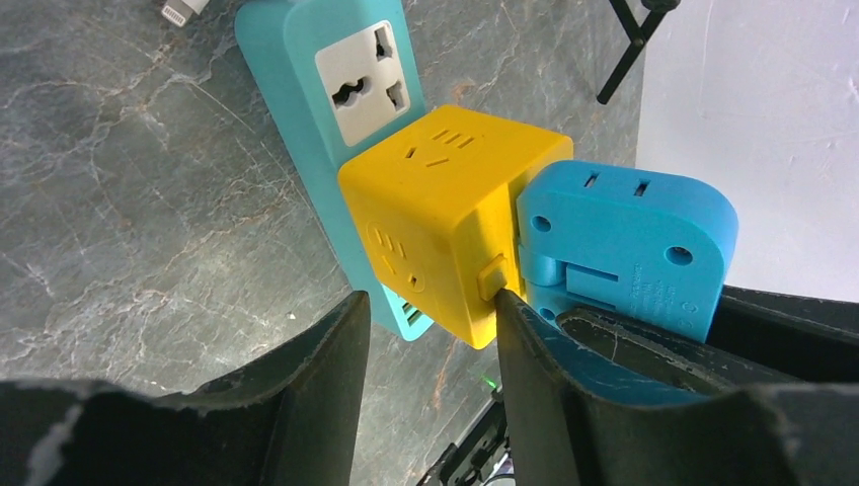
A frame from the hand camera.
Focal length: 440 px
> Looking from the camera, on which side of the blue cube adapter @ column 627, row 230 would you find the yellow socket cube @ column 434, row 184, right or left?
Left.
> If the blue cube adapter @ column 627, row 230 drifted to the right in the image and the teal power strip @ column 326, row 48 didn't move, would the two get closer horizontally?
No.
